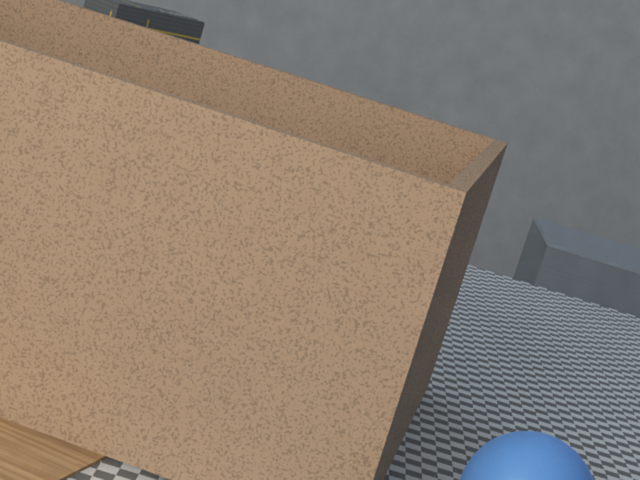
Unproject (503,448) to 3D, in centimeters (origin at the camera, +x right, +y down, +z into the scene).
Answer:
(8.6, 9.8, 66.2)

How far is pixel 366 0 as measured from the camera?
14.605 ft

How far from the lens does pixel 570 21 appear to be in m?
4.663

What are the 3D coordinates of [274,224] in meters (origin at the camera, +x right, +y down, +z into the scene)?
(-0.020, -0.007, 0.630)

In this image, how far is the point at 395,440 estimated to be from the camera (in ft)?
2.391

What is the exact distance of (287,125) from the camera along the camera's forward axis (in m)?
0.921

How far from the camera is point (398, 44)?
4.520 metres

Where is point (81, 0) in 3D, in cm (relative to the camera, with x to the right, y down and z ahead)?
(-70.9, -71.2, 421.0)

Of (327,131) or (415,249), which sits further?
(327,131)

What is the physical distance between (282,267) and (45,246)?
112mm

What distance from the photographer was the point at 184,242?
63.9 cm

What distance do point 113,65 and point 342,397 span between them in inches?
15.11

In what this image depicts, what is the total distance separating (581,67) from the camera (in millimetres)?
4719

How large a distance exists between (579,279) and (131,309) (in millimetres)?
1685

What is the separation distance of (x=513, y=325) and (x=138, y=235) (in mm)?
624

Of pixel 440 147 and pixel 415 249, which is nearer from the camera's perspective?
pixel 415 249

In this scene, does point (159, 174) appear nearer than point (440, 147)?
Yes

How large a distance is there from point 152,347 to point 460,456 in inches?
9.72

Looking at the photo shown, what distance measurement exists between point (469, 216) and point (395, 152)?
200 mm

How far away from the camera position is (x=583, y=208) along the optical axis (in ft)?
15.965

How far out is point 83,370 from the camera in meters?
0.657
